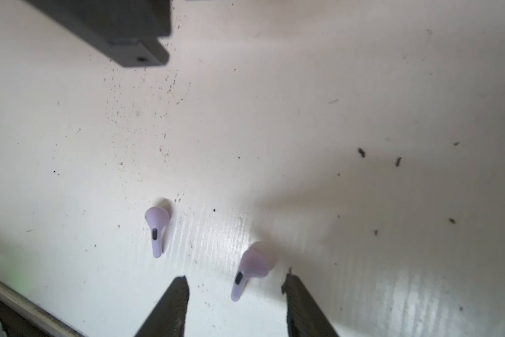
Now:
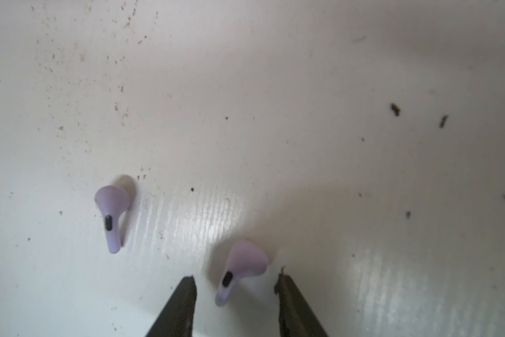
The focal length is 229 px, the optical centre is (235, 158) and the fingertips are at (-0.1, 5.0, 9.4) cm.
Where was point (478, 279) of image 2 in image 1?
[433, 285]
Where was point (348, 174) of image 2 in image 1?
[329, 200]
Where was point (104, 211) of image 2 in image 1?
[151, 225]
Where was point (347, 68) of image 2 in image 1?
[325, 122]
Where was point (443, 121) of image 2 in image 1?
[397, 162]
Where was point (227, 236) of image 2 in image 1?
[240, 246]
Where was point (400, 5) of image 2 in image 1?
[361, 77]
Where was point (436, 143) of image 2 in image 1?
[393, 179]
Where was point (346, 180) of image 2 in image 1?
[327, 205]
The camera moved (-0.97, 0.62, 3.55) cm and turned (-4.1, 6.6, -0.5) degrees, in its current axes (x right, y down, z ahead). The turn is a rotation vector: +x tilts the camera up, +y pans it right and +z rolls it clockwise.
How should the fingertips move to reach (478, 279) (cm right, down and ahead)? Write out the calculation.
In image 1: (433, 285)
Lens distortion: small
With the camera's turn undone = (433, 285) rotated by (4.1, -6.6, 0.5) degrees = (384, 256)
Shift in x = 384 − 478 = -94 px
Pixels from centre = 384 − 235 = 149 px
Depth = (focal length × move right − pixels from centre × move ahead) / shift = (229 × (-0.97) − 149 × 3.55) / (-94) = (-222.13 − 528.95) / (-94) = -751.08 / (-94) = 8.0 cm
Right of the camera ≈ 8.5 cm
Down from the camera ≈ 4.0 cm
From the fingertips = (right, down, depth) − fingertips = (8.5, 4.0, 8.0) − (-0.1, 5.0, 9.4) = (8.6, -1.0, -1.4) cm
Between the fingers? no
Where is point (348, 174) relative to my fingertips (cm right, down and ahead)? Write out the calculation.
In image 1: (329, 200)
Lens distortion: small
With the camera's turn undone = (329, 200) rotated by (4.1, -6.6, 0.5) degrees = (298, 183)
Shift in x = 298 − 348 = -50 px
Pixels from centre = 298 − 235 = 63 px
Depth = (focal length × move right − pixels from centre × move ahead) / shift = (229 × (-0.97) − 63 × 3.55) / (-50) = (-222.13 − 223.65) / (-50) = -445.78 / (-50) = 8.9 cm
Right of the camera = (x − centre x) × depth / focal length = (348 − 235) × 8.9 / 229 = 4.4 cm
Down from the camera = (y − centre y) × depth / focal length = (174 − 158) × 8.9 / 229 = 0.6 cm
From the fingertips = (right, down, depth) − fingertips = (4.4, 0.6, 8.9) − (-0.1, 5.0, 9.4) = (4.5, -4.4, -0.5) cm
Between the fingers? no
